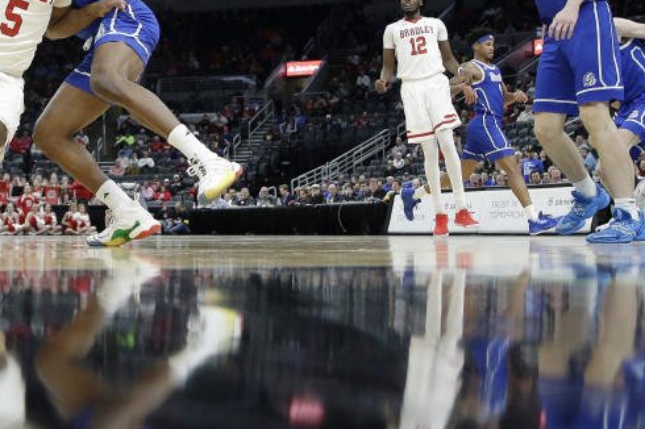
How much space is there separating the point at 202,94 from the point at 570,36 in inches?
922

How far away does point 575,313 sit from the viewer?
38.7 inches

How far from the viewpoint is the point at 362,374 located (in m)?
0.59

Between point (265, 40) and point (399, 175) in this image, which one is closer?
point (399, 175)

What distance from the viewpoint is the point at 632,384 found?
53 centimetres

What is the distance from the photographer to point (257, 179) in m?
20.5

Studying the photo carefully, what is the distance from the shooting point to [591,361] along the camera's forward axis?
2.07 feet

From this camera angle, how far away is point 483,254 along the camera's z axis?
9.07 ft

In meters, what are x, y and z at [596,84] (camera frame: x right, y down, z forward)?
(1.18, -0.56, 3.97)

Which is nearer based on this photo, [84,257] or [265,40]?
[84,257]

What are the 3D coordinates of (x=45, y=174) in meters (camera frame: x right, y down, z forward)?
(-5.92, -0.86, 19.44)

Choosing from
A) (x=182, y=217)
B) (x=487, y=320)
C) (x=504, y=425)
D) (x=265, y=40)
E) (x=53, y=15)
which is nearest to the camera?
(x=504, y=425)

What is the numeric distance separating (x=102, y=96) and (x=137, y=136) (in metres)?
20.1

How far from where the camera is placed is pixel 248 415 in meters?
0.45

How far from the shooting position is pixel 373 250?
10.1 feet

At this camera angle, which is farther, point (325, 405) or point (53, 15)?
point (53, 15)

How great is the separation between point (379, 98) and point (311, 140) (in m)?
3.24

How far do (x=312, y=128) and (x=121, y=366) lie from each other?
2059 cm

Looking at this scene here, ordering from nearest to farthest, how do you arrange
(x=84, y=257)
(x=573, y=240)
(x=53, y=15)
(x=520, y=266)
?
(x=520, y=266), (x=84, y=257), (x=53, y=15), (x=573, y=240)

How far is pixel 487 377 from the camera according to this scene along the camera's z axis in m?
0.57

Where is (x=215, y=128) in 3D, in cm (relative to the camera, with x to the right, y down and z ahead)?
(-288, -231, 2457)

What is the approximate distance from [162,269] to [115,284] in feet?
1.62

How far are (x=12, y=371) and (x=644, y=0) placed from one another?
23547 millimetres
